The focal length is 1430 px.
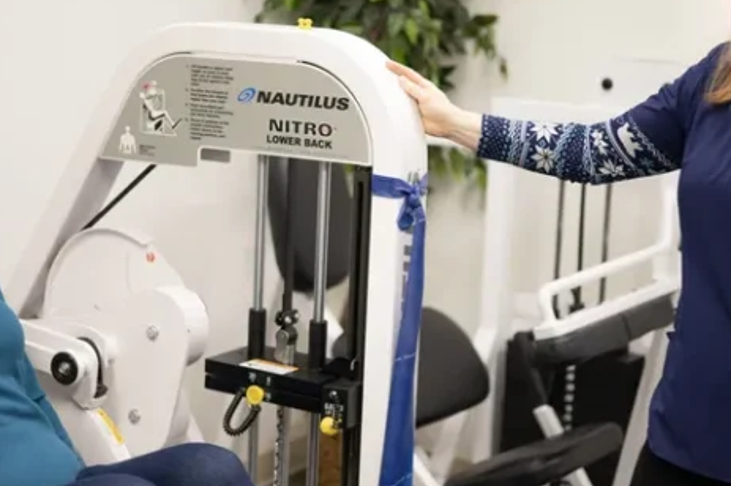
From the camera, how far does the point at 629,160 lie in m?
2.11

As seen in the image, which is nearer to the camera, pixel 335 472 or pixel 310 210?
pixel 310 210

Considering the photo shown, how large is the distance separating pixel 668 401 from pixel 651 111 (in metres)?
0.43

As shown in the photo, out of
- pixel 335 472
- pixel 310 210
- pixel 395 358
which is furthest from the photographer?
pixel 335 472

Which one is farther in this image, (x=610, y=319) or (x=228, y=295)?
(x=228, y=295)

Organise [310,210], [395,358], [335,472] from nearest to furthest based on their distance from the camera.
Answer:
1. [395,358]
2. [310,210]
3. [335,472]

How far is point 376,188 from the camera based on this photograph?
214 centimetres

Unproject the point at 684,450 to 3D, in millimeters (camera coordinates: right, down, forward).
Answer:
(420, 274, 1895)

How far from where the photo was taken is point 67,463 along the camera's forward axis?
2.22 m

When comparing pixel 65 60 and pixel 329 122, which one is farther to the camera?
pixel 65 60

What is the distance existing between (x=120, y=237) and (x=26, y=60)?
786mm

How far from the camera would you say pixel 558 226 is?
146 inches

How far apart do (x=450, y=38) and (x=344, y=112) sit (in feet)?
5.83

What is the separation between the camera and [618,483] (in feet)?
11.4

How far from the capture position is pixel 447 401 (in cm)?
324

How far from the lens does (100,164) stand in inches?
96.3

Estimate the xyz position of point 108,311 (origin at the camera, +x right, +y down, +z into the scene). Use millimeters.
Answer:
(-445, 119, 2474)

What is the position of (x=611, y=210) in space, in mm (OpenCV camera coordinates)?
(659, -87, 3840)

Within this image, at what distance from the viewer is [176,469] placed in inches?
85.4

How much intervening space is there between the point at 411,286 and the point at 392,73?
1.08ft

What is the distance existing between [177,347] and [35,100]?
969 millimetres

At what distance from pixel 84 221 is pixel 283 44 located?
576 mm

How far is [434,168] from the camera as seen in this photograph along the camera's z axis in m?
4.01
